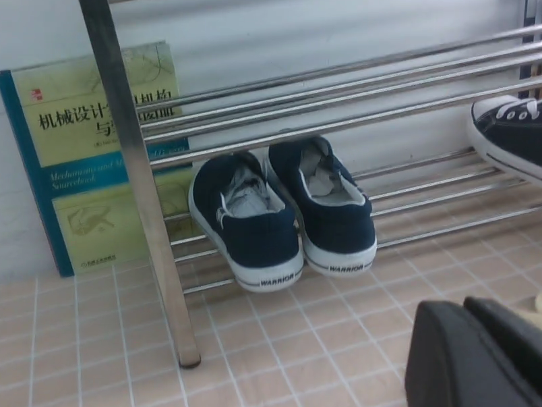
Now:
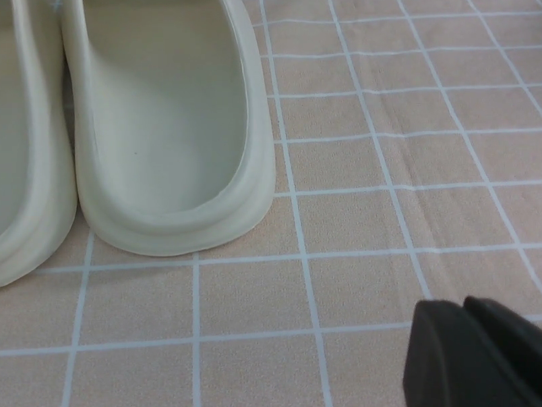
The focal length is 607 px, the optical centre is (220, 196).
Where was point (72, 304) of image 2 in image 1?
out of view
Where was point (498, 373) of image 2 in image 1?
on the gripper
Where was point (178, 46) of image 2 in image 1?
out of view
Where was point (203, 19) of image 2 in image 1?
out of view
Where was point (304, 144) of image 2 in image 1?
out of view
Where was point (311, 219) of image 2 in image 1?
out of view
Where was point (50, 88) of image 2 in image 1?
out of view
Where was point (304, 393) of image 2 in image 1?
out of view
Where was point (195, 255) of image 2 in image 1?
out of view
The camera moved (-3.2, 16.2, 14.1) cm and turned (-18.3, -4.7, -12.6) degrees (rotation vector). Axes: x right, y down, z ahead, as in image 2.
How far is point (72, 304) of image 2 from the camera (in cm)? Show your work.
In image 1: out of view, so can't triangulate
Estimated depth: about 25.5 cm
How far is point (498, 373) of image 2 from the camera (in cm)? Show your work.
In image 1: it moves with the camera, so can't triangulate
Estimated depth: about 9.2 cm
